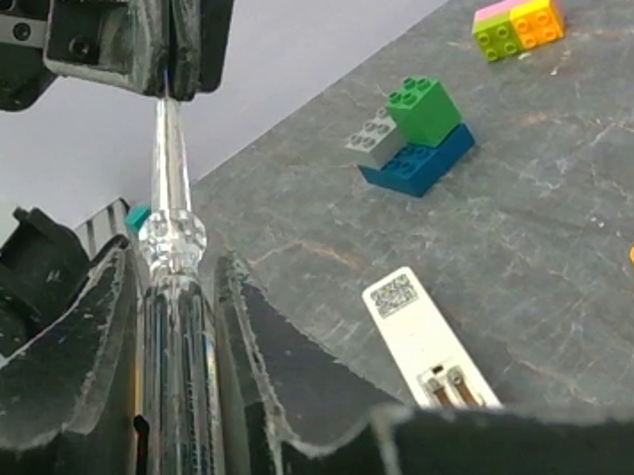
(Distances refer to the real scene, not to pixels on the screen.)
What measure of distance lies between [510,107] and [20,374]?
0.569 metres

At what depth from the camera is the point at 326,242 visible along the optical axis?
1.968ft

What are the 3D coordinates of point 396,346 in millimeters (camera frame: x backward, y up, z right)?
(-456, -61, 42)

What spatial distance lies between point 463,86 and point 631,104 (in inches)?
6.24

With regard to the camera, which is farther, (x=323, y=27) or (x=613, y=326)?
(x=323, y=27)

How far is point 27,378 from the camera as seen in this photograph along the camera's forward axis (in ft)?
0.271

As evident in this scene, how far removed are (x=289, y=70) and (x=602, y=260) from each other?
0.491 meters

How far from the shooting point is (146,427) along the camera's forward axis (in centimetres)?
11.0

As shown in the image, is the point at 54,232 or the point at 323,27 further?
the point at 323,27

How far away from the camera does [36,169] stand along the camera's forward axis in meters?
0.824

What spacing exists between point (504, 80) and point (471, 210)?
15.3cm

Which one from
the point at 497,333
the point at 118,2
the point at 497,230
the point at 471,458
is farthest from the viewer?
the point at 497,230

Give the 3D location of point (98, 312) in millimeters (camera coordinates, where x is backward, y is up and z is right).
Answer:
(-105, -11, -31)

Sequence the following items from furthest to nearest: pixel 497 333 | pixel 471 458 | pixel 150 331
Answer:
pixel 497 333 → pixel 150 331 → pixel 471 458

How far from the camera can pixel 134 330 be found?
4.13 inches

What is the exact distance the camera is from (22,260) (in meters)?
0.519

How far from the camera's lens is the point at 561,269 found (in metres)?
0.465

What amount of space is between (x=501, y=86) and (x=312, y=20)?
283 millimetres

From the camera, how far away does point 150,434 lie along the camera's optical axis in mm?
109

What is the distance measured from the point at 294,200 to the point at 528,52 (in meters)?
0.226

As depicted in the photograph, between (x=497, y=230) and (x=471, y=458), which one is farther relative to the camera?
(x=497, y=230)

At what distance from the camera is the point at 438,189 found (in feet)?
1.904

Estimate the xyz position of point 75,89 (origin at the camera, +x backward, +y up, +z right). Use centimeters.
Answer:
(-80.0, 16.0, -26.2)
